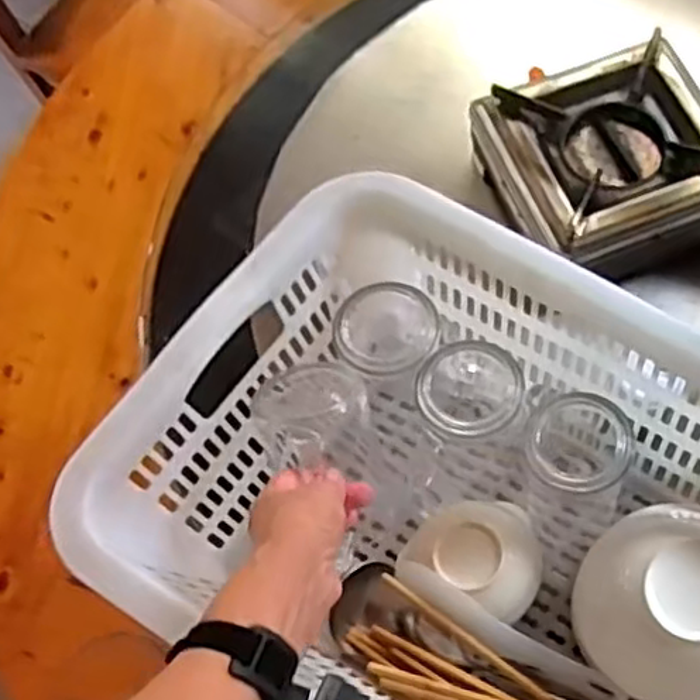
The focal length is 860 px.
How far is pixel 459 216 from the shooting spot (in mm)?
648

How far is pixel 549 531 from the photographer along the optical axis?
0.689 metres

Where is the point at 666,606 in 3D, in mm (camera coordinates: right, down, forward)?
(219, 177, 555)

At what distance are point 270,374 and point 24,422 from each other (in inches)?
12.59

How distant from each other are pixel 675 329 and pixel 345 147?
18.35 inches

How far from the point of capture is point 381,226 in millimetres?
687

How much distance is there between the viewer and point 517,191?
807mm

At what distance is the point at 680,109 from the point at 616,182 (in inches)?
3.94

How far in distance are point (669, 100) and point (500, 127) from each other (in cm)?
16.4

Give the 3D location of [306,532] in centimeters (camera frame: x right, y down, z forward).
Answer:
(-2.4, 10.7, 50.7)

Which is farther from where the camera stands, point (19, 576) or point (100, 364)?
point (100, 364)

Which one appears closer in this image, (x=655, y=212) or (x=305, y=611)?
(x=305, y=611)

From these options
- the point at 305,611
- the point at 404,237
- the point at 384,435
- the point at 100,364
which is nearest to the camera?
the point at 305,611

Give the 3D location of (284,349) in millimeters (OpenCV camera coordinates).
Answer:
(-48, 2, 706)

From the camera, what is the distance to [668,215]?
75.4 cm

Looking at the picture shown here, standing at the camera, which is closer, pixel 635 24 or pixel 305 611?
pixel 305 611

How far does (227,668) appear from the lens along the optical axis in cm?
41.8

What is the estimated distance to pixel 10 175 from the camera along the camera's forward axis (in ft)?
3.485

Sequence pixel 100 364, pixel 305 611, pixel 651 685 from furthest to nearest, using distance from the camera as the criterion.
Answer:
pixel 100 364 → pixel 651 685 → pixel 305 611

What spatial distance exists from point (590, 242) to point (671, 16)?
0.392 meters

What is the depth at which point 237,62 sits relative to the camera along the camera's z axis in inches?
42.20

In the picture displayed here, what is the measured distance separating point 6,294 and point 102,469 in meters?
0.417

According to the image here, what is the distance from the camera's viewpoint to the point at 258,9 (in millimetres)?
1153
